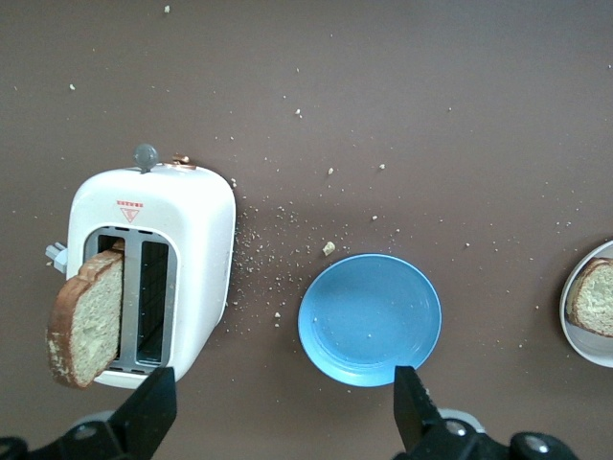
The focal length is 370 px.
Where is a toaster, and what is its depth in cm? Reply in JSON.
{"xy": [170, 211], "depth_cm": 33.6}
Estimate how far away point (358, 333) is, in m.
0.53
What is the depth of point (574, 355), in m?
0.55
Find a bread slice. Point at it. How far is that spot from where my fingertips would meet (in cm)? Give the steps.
Where the fingertips would meet: at (286, 374), depth ≈ 16.4 cm
Bread slice: at (86, 315), depth ≈ 30.7 cm
Forward = object depth − fingertip depth = 30.7 − 16.4 = 14.3 cm
Right of the fingertips ≈ -17.5 cm
Down from the fingertips ≈ 0.6 cm
Distance = √(forward² + right² + down²) = √(14.3² + (-17.5)² + 0.6²) = 22.6 cm
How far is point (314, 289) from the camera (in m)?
0.50
